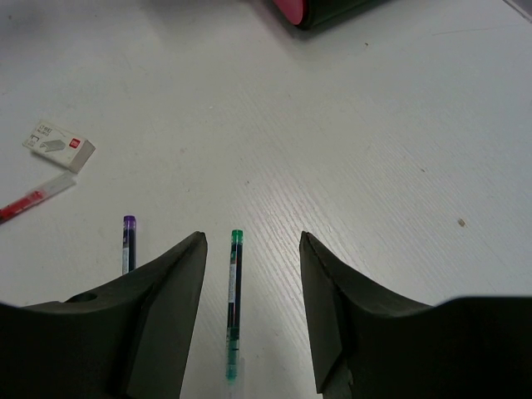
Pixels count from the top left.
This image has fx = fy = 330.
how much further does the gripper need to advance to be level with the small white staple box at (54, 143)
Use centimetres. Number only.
15
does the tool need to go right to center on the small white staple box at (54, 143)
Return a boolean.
False
